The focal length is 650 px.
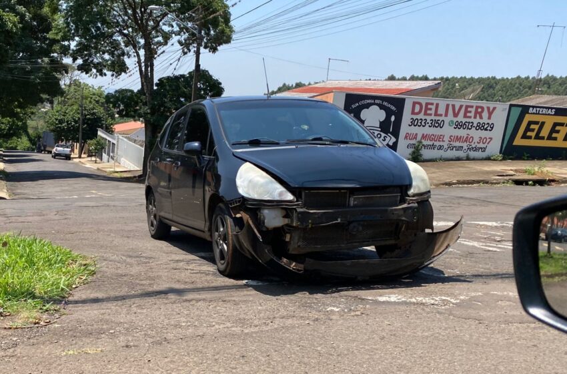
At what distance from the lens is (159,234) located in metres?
8.63

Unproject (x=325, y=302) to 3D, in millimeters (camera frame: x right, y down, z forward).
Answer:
(343, 933, 5293)

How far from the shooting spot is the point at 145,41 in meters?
37.1

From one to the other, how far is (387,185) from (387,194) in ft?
0.25

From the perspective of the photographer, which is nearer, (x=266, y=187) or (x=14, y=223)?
(x=266, y=187)

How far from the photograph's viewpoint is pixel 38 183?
95.0 ft

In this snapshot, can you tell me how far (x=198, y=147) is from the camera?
22.0ft

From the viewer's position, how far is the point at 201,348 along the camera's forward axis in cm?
423

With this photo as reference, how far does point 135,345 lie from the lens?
4.31 meters

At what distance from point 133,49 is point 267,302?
34.7m

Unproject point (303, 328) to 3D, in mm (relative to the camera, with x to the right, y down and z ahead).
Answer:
(144, 1002, 4617)

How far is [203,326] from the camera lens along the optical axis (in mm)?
4703

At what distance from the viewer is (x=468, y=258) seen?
24.4 ft

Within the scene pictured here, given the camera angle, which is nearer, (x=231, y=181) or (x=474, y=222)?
(x=231, y=181)

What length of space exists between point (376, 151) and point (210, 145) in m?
1.71

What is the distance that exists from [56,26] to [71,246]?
1169 inches

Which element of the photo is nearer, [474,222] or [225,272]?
[225,272]

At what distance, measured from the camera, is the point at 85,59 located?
3641cm

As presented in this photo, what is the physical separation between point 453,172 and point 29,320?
19068mm

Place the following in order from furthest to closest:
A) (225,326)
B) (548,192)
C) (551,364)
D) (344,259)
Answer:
1. (548,192)
2. (344,259)
3. (225,326)
4. (551,364)

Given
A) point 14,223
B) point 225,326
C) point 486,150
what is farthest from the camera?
point 486,150

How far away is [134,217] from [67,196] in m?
9.31

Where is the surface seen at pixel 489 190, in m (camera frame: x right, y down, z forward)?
(5.81, 0.08, 18.44)
